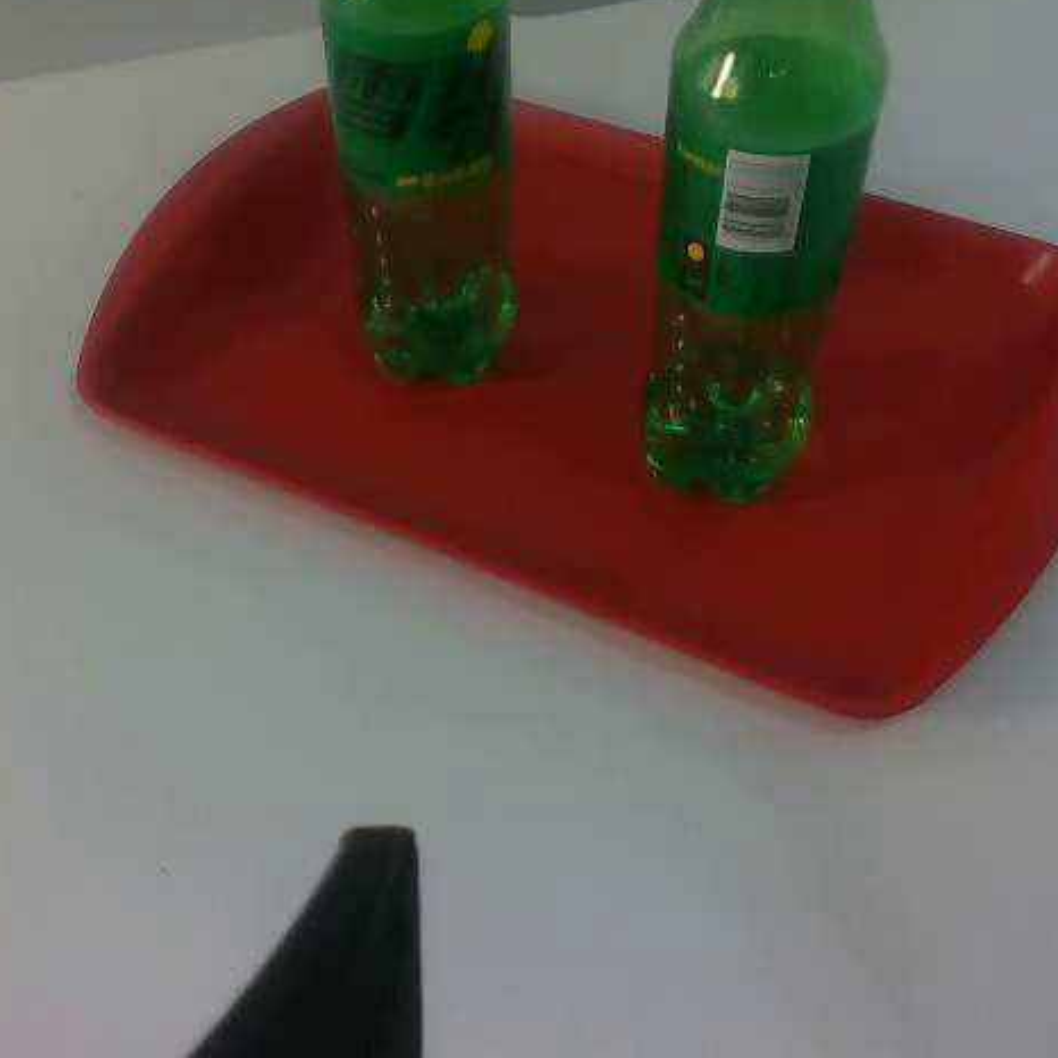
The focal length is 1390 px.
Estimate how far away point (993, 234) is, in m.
0.58
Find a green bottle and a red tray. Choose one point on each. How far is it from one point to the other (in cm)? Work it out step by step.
Green bottle: pixel (777, 82), depth ~ 38.3 cm
Red tray: pixel (847, 591), depth ~ 48.4 cm
Difference across the image ~ 15.1 cm
Depth difference = 48.4 - 38.3 = 10.1 cm
Total distance = sqrt(difference across the image**2 + depth difference**2) = sqrt(15.1**2 + 10.1**2) = 18.2 cm
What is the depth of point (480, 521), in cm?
50.9
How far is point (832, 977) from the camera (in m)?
0.40
